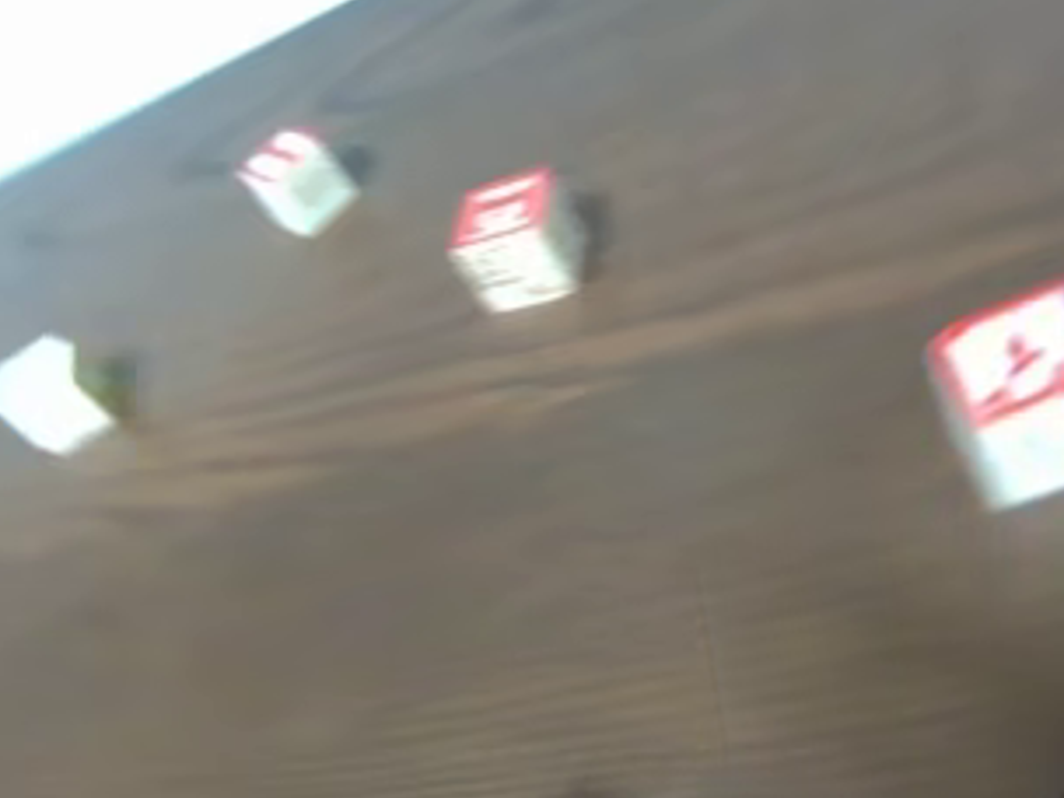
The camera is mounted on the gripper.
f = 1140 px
The width across the white block seen at (x=516, y=243) works out to 4 centimeters.
